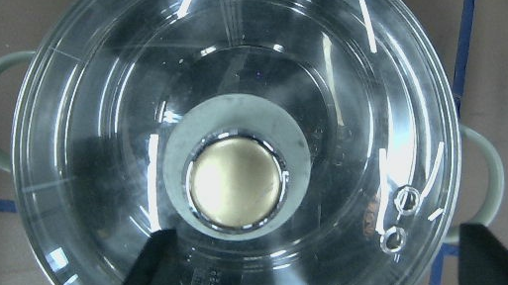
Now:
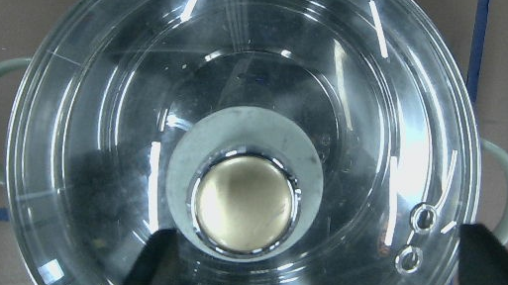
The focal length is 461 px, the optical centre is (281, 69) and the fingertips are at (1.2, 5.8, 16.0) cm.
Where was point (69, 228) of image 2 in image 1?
[72, 211]
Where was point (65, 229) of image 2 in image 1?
[69, 213]
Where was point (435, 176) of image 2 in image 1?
[419, 162]
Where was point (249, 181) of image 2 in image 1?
[240, 161]
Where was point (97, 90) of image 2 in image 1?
[98, 82]
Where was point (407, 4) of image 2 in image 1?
out of view
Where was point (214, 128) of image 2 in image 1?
[207, 113]
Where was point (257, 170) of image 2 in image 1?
[248, 151]
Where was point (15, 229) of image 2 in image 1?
[21, 215]
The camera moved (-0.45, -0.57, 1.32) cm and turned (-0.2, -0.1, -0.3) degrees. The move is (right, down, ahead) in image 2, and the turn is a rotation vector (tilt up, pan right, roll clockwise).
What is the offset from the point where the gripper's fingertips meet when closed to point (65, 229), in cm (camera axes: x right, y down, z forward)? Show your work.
In image 1: (69, 213)
Lens distortion: small
With the camera's turn undone = (69, 213) rotated by (0.2, 0.1, 0.3) degrees = (69, 210)
Disparity in y = 210 - 229 = -19 px
Pixels from centre = 210 - 69 = 141 px
Depth = (focal length × move down - pixels from centre × move ahead) / disparity = (461 × (-0.57) - 141 × 1.32) / (-19) = (-262.77 - 186.12) / (-19) = -448.89 / (-19) = 23.6 cm
Right of the camera = (x - centre x) × depth / focal length = (65 - 281) × 23.6 / 461 = -11.1 cm
Down from the camera = (y - centre y) × depth / focal length = (229 - 69) × 23.6 / 461 = 8.2 cm
From the fingertips = (right, down, depth) - fingertips = (-11.1, 8.2, 23.6) - (1.2, 5.8, 16.0) = (-12.3, 2.4, 7.6) cm
Between the fingers? no
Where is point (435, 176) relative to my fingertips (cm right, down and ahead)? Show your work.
In image 1: (419, 162)
Lens distortion: small
With the camera's turn undone = (419, 162) rotated by (0.2, 0.1, 0.3) degrees = (419, 161)
Disparity in x = 419 - 435 = -16 px
Pixels from centre = 419 - 281 = 138 px
Depth = (focal length × move right - pixels from centre × move ahead) / disparity = (461 × (-0.45) - 138 × 1.32) / (-16) = (-207.45 - 182.16) / (-16) = -389.61 / (-16) = 24.4 cm
Right of the camera = (x - centre x) × depth / focal length = (435 - 281) × 24.4 / 461 = 8.2 cm
Down from the camera = (y - centre y) × depth / focal length = (176 - 69) × 24.4 / 461 = 5.7 cm
From the fingertips = (right, down, depth) - fingertips = (8.2, 5.7, 24.4) - (1.2, 5.8, 16.0) = (7.0, -0.1, 8.4) cm
Between the fingers? no
